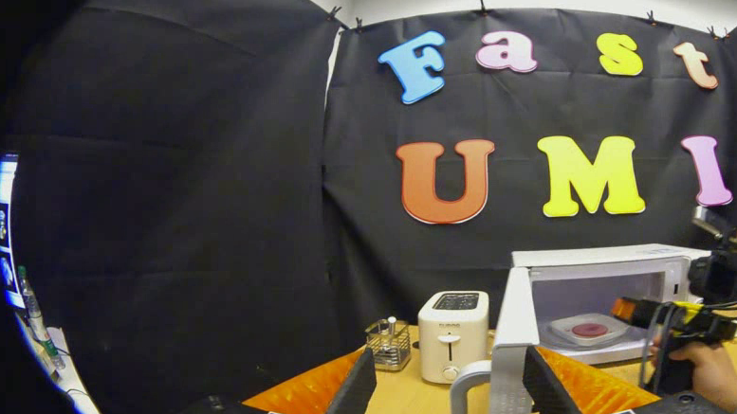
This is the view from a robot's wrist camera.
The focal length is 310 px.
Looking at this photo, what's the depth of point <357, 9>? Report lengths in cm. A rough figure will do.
123cm from the camera.
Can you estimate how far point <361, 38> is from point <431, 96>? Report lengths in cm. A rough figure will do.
Roughly 48cm.
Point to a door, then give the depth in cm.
<513, 369>, 14cm
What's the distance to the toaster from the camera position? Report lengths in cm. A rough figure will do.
42cm or so.
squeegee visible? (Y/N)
N
